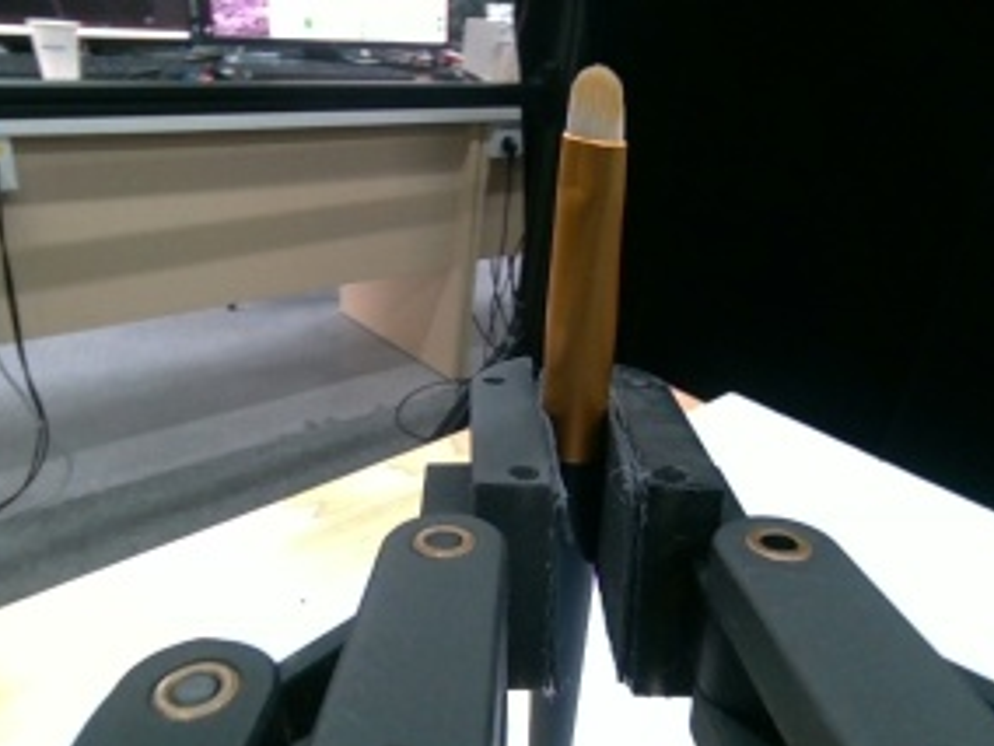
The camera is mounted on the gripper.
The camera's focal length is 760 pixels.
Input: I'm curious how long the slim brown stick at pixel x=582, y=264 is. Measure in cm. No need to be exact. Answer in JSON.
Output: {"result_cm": 5}
